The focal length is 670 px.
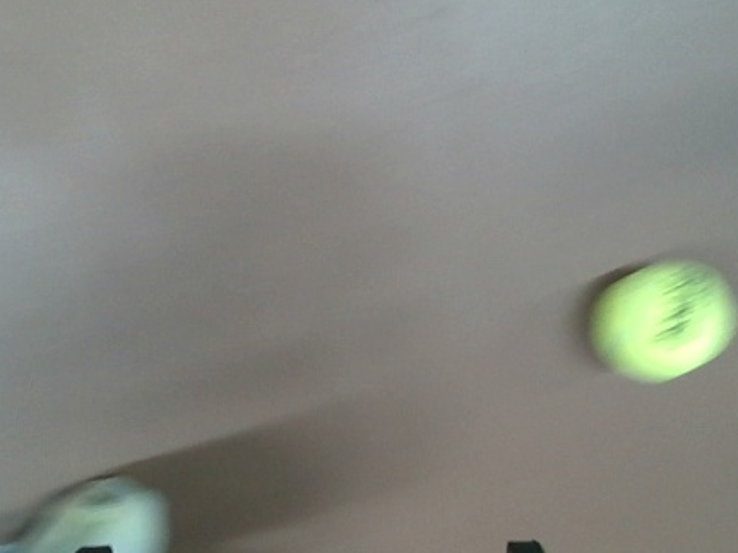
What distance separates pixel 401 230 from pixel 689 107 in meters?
0.189

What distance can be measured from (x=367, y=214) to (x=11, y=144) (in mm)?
223

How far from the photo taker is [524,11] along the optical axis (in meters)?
0.392

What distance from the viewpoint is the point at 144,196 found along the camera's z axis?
1.361 feet

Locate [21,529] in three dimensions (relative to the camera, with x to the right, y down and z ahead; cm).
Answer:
(-25.9, 18.8, 47.5)

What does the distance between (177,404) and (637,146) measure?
0.344 m

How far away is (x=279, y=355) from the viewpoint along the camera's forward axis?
0.444m

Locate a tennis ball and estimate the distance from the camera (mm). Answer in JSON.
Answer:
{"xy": [663, 319], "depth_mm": 383}

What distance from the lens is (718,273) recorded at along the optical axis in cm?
43.6

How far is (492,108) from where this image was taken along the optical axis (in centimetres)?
40.6

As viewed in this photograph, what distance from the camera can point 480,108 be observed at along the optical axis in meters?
0.406

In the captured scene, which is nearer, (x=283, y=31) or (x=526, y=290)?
(x=283, y=31)

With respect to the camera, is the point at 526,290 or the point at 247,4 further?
the point at 526,290

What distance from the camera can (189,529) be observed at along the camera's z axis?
479mm

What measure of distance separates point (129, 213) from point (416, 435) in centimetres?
24.3

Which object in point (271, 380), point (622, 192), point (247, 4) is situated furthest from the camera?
point (271, 380)

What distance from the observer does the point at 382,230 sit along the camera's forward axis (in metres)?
0.424

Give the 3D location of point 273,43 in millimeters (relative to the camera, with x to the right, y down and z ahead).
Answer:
(-56, -136, 394)
